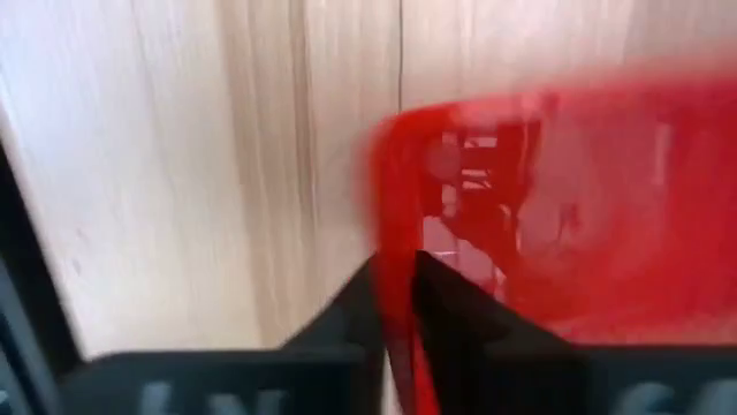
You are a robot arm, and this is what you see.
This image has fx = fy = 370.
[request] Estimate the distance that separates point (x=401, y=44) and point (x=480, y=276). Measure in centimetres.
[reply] 7.5cm
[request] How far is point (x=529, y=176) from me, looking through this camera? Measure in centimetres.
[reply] 11.0cm
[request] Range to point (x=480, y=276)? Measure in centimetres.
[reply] 12.0cm
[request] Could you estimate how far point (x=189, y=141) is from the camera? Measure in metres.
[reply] 0.113m
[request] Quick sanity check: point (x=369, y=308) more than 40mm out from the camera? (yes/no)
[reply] yes
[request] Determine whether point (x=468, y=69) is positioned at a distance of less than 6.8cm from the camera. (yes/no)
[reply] no
